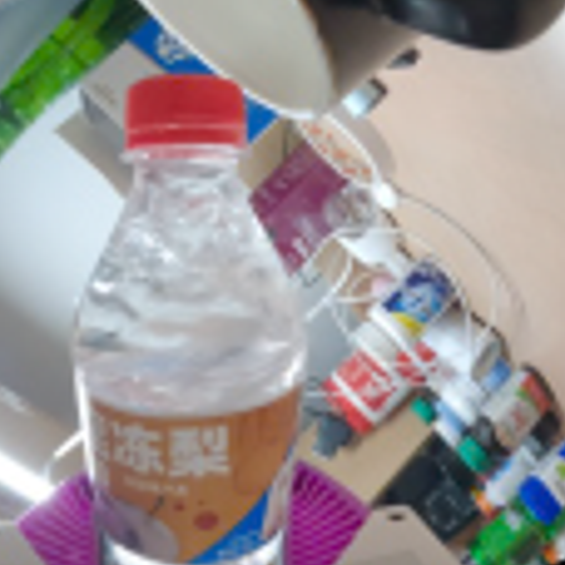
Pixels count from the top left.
<question>Could you work out the distance between the spot at x=394, y=463 and the spot at x=473, y=255 in cm? Leave out the unit.</question>
<answer>35.8</answer>
<question>depth from camera for the spot at x=394, y=463
Measure in cm. Leave out the unit.</question>
<answer>56.3</answer>
<question>Any idea how far the spot at x=394, y=468 is from the spot at x=542, y=314 in cm? Leave out the unit.</question>
<answer>35.5</answer>
<question>What is the distance between the camera and the spot at x=428, y=403 in cm? Leave out the unit.</question>
<answer>56.0</answer>
<question>How far does the camera sit from the spot at x=542, y=314 in cm? Leave out the unit.</question>
<answer>29.3</answer>
<question>how much farther is the spot at x=389, y=161 compared to the spot at x=215, y=443
Measure in cm. Leave out the unit.</question>
<answer>24.5</answer>
